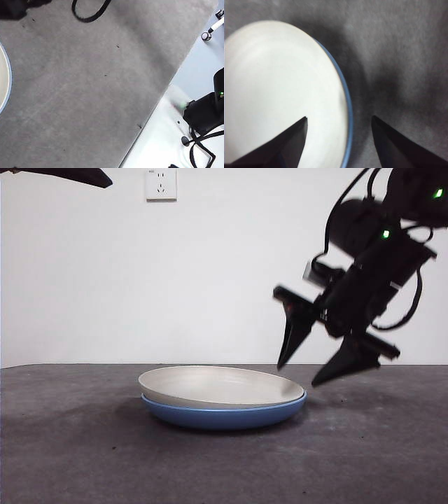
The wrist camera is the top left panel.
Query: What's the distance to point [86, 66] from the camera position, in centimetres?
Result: Depth: 46.6 cm.
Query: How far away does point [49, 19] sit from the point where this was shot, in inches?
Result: The depth is 18.4 in.
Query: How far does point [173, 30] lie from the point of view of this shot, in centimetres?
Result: Somewhere near 66.7 cm.
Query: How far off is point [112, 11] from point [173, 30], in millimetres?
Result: roughly 170 mm
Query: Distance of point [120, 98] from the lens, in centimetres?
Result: Depth: 47.5 cm.
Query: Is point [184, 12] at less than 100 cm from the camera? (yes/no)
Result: Yes.
